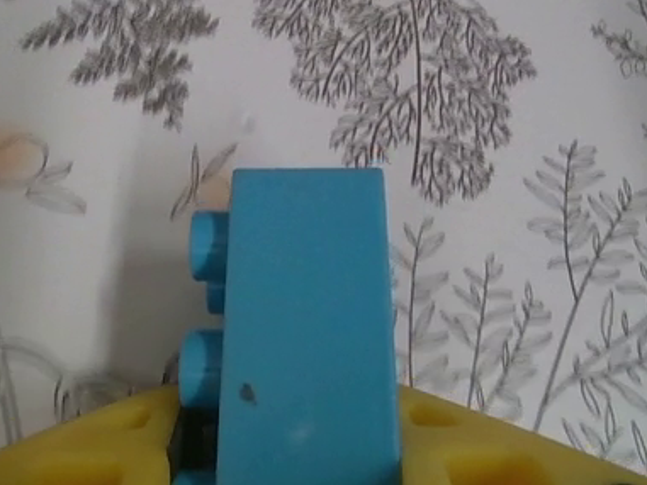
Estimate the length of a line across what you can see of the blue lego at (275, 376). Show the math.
Real size ~ 2.5 cm
Endpoints: (180, 376), (394, 376)
Size in the image = 394 - 180 = 214 px
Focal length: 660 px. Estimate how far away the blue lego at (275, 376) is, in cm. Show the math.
Depth = focal length * real size / size in the image = 660 * 2.5 / 214 = 7.7 cm
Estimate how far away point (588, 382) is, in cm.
11.0
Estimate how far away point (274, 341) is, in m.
0.07
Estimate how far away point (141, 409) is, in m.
0.08
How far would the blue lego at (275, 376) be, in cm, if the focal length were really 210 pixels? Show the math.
Depth = focal length * real size / size in the image = 210 * 2.5 / 214 = 2.5 cm
